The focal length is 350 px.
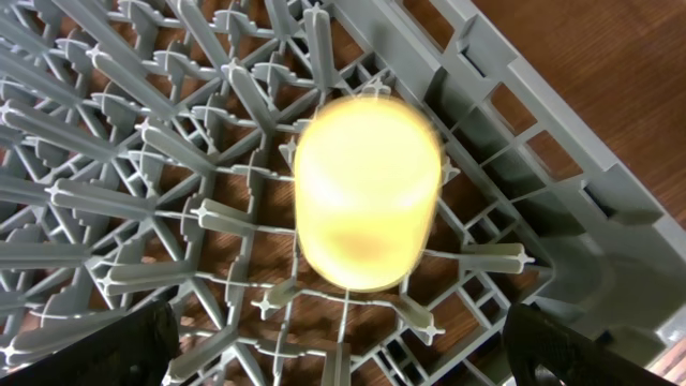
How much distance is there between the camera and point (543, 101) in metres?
0.165

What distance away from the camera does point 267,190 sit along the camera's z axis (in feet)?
0.834

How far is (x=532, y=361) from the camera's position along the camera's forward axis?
82 mm

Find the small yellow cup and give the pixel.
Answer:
(368,193)

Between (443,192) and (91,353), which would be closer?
(91,353)

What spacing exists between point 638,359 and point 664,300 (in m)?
0.030

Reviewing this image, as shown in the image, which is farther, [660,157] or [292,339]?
[660,157]

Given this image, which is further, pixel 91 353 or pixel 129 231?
pixel 129 231

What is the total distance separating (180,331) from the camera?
229 millimetres

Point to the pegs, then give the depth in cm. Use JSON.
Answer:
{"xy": [177, 146], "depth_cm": 19.8}

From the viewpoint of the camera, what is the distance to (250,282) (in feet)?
0.774

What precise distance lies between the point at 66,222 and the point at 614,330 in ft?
1.097

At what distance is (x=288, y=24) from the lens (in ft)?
0.849

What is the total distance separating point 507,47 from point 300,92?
14.6cm

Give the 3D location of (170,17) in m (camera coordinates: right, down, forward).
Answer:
(-0.136, -0.140, 0.278)

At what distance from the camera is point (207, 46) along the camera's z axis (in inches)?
8.72

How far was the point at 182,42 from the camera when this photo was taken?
0.277 m

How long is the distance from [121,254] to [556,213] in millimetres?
280

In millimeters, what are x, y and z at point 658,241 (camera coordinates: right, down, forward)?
(147, 23, 159)
